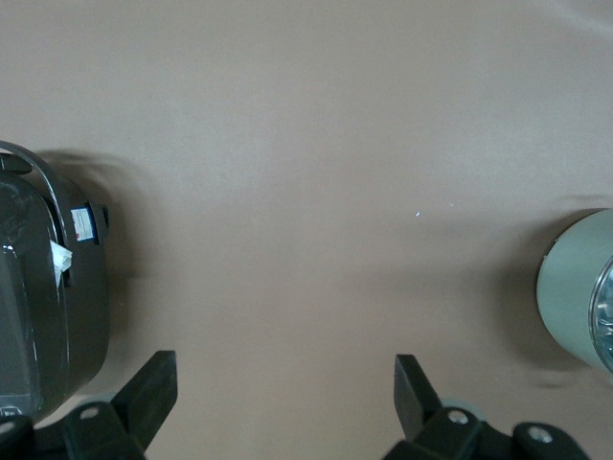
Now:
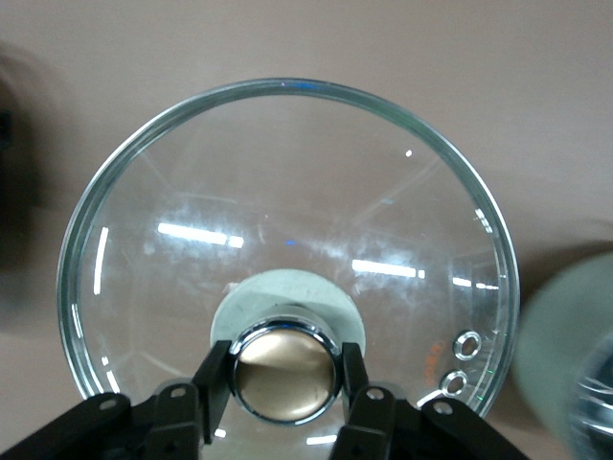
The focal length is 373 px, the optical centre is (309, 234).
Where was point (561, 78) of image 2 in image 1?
[519, 103]
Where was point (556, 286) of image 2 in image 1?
[556, 248]
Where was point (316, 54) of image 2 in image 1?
[343, 118]
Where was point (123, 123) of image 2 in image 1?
[200, 196]
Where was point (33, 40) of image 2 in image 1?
[120, 148]
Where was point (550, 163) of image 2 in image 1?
[527, 163]
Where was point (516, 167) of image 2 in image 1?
[504, 170]
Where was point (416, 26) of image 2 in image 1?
[411, 86]
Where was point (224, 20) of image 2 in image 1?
[270, 106]
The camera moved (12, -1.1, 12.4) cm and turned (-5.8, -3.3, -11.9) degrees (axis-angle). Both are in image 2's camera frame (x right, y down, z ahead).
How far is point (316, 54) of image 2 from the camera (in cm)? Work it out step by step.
Match in image 1: (343, 118)
Lens distortion: small
Corrected for the turn = (343, 118) rotated by (5.8, 3.3, 11.9) degrees = (395, 86)
Shift in x = 395 - 316 = 79 px
Pixels from centre = 395 - 309 = 86 px
Depth = (focal length · move right - pixels from centre · move ahead) / shift = (373 · 12 - 86 · 12.4) / 79 = (4476 - 1066.4) / 79 = 3409.6 / 79 = 43.2 cm
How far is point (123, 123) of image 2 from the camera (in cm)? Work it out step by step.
Match in image 1: (200, 196)
Lens distortion: small
Corrected for the turn = (200, 196) rotated by (5.8, 3.3, 11.9) degrees = (235, 139)
Shift in x = 235 - 123 = 112 px
Pixels from centre = 235 - 309 = -74 px
Depth = (focal length · move right - pixels from centre · move ahead) / shift = (373 · 12 - (-74) · 12.4) / 112 = (4476 - (-917.6)) / 112 = 5393.6 / 112 = 48.2 cm
